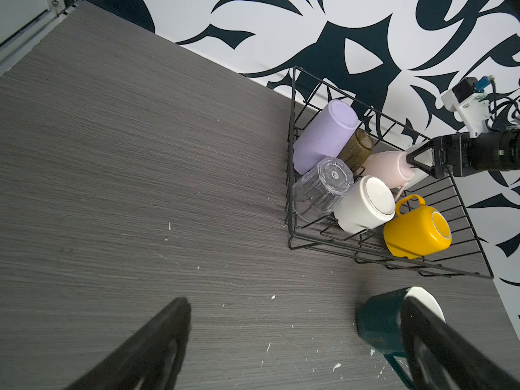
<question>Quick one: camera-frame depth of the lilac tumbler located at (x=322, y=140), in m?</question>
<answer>0.368m</answer>
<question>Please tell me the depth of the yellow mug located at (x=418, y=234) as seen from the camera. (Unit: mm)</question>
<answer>401mm</answer>
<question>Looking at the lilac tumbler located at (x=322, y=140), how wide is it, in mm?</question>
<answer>71mm</answer>
